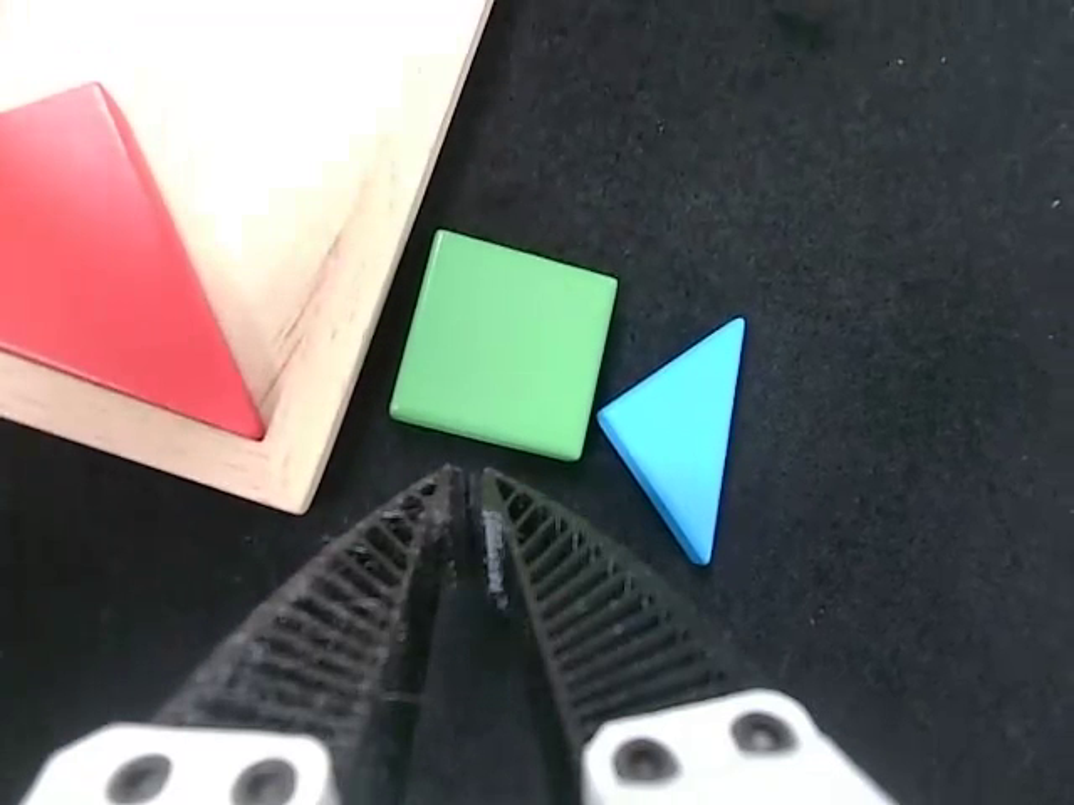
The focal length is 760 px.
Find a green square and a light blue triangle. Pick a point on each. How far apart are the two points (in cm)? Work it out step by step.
Green square: pixel (504, 344), depth ≈ 14.4 cm
Light blue triangle: pixel (680, 436), depth ≈ 14.8 cm
Offset across the image ≈ 3.9 cm
Depth offset = 14.8 − 14.4 = 0.4 cm
Total distance = √(offset across the image² + depth offset²) = √(3.9² + 0.4²) = 3.9 cm
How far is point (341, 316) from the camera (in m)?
0.144
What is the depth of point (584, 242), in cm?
15.9
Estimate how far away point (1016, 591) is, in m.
0.163
